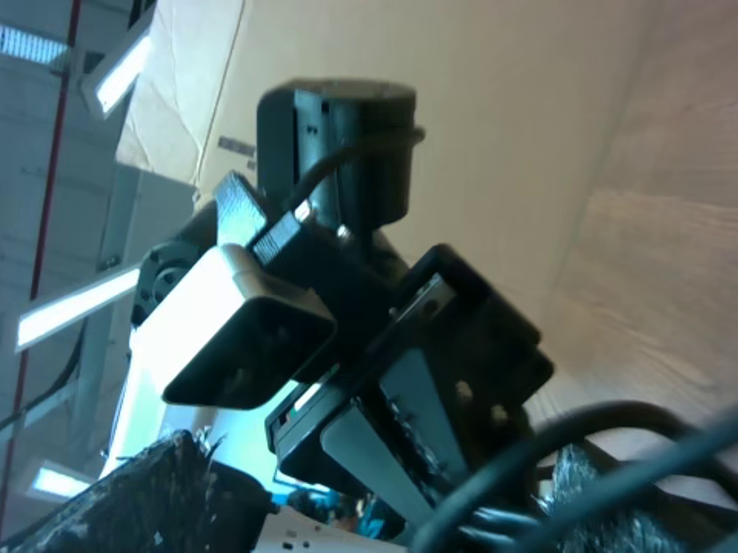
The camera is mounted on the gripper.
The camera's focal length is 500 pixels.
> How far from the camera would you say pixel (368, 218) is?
0.22 m
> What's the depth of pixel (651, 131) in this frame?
0.71 m
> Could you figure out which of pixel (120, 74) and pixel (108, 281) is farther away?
Pixel (108, 281)
